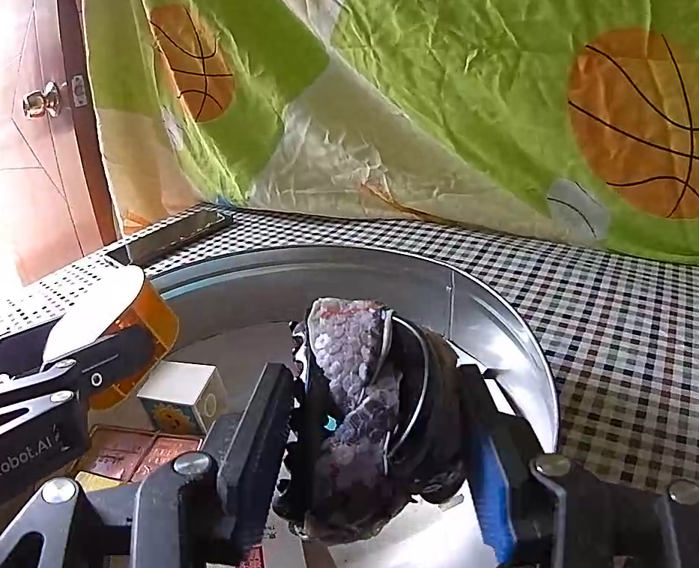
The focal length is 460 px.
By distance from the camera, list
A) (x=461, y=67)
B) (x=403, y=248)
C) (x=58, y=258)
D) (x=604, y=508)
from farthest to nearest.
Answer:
(x=58, y=258) → (x=403, y=248) → (x=461, y=67) → (x=604, y=508)

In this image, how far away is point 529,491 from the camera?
72 millimetres

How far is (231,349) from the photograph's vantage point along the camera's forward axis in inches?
12.13

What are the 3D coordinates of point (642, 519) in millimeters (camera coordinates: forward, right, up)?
(62, 51, -43)

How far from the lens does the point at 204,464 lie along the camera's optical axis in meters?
0.078

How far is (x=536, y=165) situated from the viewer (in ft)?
1.243

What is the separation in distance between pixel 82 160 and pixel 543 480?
818 mm

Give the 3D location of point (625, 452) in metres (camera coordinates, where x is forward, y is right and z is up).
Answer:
(0.198, 0.143, -0.091)

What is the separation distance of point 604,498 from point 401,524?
13.5 centimetres

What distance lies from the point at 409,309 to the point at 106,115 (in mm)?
582

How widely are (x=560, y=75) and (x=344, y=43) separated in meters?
0.213

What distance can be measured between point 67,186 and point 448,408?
87.4cm

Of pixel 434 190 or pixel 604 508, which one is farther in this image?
pixel 434 190

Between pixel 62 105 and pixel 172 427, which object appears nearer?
pixel 172 427

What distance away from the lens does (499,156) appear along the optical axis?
0.395m

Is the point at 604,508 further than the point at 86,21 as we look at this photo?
No

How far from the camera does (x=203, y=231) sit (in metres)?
0.527

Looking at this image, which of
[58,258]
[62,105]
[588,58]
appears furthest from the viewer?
[58,258]

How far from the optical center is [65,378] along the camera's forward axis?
13.0 centimetres

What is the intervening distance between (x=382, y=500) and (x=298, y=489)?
0.020 meters

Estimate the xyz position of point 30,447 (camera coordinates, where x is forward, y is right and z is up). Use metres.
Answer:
(0.098, -0.087, -0.046)

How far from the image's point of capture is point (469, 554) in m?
0.160

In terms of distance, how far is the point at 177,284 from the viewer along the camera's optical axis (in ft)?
0.967
